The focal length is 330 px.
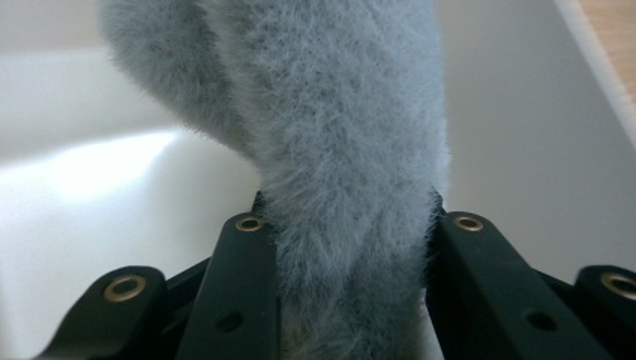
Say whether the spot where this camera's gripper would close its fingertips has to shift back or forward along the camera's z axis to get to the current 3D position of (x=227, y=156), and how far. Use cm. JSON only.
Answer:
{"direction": "forward", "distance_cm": 8.9}

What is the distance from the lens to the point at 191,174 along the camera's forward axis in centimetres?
19.0

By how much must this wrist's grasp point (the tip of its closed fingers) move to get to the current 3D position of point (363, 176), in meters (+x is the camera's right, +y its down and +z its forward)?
(0.001, -0.003, -0.037)

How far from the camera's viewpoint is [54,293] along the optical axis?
0.15 metres

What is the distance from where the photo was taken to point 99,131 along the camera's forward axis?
179 mm

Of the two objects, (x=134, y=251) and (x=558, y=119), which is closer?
(x=134, y=251)

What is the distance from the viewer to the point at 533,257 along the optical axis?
26.8cm

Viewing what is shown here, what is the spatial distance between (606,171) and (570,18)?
0.20m

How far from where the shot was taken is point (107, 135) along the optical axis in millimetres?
180

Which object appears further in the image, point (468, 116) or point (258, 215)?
point (468, 116)

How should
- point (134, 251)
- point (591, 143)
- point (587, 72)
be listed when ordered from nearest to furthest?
point (134, 251)
point (591, 143)
point (587, 72)

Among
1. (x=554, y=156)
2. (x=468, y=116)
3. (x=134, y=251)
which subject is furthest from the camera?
(x=554, y=156)

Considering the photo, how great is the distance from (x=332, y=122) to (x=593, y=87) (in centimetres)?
44.8

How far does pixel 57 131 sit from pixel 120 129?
1.14 inches

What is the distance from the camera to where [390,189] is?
76mm

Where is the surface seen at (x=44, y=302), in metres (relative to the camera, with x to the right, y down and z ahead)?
(-0.128, 0.057, 0.151)

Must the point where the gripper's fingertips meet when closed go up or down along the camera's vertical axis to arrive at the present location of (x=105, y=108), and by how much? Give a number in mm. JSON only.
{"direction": "up", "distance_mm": 42}

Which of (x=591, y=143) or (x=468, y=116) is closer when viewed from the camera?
(x=468, y=116)

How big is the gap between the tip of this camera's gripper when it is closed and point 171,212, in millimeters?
116

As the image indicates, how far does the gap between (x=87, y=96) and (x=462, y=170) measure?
0.26m

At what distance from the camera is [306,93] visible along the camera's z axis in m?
0.07

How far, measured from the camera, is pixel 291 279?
7.4cm

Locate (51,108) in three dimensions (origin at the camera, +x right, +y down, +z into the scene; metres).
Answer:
(-0.142, -0.038, 0.172)

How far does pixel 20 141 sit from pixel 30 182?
0.072 ft

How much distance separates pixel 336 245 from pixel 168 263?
5.27 inches

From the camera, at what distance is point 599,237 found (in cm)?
30.4

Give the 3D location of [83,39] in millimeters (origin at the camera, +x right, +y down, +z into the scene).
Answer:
(-135, -81, 186)
